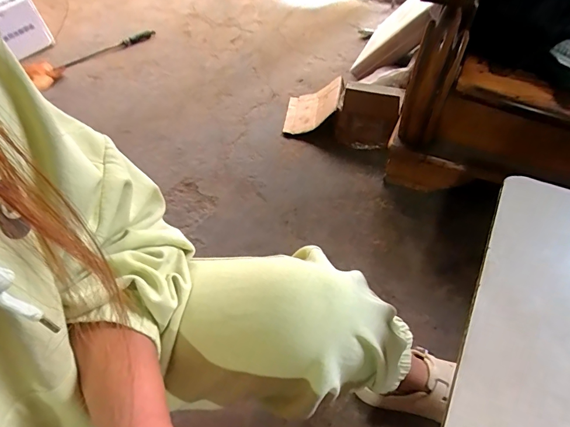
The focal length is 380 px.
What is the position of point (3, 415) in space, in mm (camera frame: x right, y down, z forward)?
(-202, 145, 270)

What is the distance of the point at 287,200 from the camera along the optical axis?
983 mm

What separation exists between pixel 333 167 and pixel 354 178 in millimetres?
69

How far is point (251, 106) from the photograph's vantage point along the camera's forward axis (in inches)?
47.55

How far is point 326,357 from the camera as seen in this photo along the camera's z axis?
302mm

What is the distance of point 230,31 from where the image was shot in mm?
1459

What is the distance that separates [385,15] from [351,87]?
69.4cm

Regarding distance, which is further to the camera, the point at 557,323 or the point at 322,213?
the point at 322,213

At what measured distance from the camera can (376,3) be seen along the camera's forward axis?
5.037 ft

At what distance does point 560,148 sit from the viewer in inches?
27.21

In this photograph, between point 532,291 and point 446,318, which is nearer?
point 532,291

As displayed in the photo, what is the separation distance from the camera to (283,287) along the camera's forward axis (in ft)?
1.026

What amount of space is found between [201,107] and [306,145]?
1.245 feet

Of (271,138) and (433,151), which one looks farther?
(271,138)

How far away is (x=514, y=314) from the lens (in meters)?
0.319

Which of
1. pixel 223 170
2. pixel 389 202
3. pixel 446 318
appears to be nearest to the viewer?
pixel 446 318

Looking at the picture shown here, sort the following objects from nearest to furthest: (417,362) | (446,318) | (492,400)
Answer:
(492,400)
(417,362)
(446,318)

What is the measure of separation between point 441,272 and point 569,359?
521mm

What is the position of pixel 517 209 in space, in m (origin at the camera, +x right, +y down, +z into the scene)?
(0.238, -0.004, 0.385)

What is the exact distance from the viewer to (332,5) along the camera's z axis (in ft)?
5.181

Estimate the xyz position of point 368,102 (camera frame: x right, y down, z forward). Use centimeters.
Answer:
(21.3, -28.1, 95.6)

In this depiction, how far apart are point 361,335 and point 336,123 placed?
31.71 inches

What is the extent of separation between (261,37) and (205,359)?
1343 millimetres
